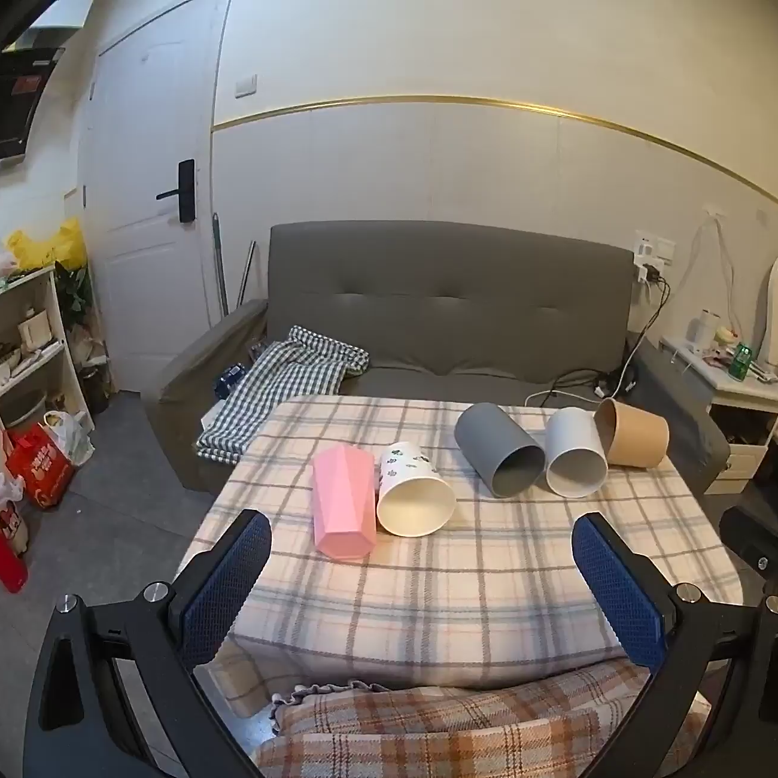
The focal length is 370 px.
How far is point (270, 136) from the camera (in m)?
0.912
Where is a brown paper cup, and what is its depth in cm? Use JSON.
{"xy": [635, 440], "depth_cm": 39.8}
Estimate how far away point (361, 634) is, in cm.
24.8
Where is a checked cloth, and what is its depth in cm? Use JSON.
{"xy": [279, 383], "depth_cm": 88.9}
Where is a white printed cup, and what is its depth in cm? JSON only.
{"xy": [413, 500], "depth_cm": 34.9}
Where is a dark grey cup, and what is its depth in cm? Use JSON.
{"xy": [498, 449], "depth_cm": 36.9}
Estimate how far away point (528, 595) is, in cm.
28.3
